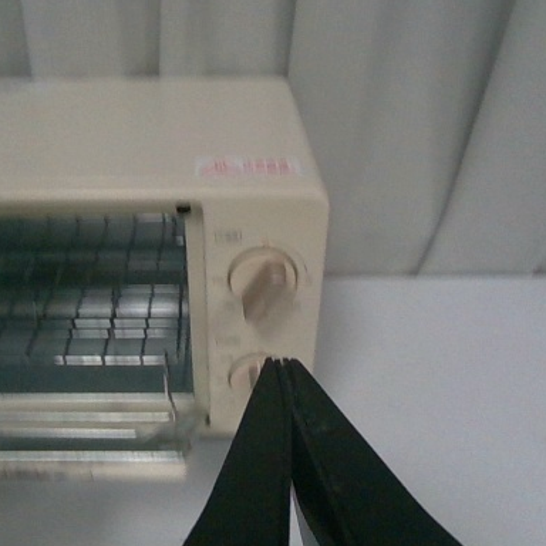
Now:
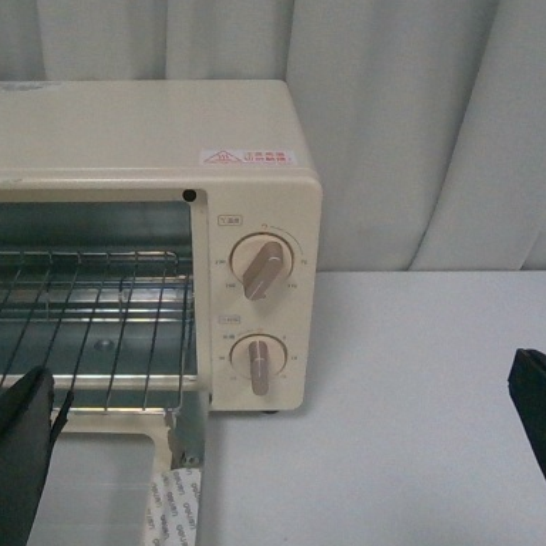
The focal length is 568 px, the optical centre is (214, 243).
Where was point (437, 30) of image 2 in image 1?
[449, 23]
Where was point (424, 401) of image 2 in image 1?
[435, 419]
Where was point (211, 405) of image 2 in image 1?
[208, 427]
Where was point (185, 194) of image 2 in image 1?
[179, 207]
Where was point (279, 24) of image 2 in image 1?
[280, 17]
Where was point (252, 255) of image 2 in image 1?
[252, 272]
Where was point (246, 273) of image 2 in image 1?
[246, 292]
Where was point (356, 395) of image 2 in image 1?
[362, 413]
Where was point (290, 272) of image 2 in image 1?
[294, 290]
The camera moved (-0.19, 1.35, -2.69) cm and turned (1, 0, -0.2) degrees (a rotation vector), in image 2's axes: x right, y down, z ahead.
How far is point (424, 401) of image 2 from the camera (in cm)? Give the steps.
In image 1: (435, 419)
Lens distortion: small
With the camera's turn undone = (435, 419) rotated by (-1, 0, 0.2) degrees = (436, 431)
Shift in y = 431 - 401 = 30 px
Pixels from centre = 431 - 243 = 188 px
Depth = (focal length * move down - pixels from centre * move ahead) / shift = (568 * 1.35 - 188 * (-2.69)) / 30 = (766.8 - (-505.72)) / 30 = 1272.52 / 30 = 42.4 cm
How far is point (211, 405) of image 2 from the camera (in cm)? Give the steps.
In image 1: (208, 427)
Lens distortion: small
With the camera's turn undone = (208, 427) rotated by (-1, 0, 0.2) degrees = (207, 438)
Shift in y = 438 - 405 = 33 px
Pixels from centre = 438 - 243 = 195 px
Depth = (focal length * move down - pixels from centre * move ahead) / shift = (568 * 1.35 - 195 * (-2.69)) / 33 = (766.8 - (-524.55)) / 33 = 1291.35 / 33 = 39.1 cm
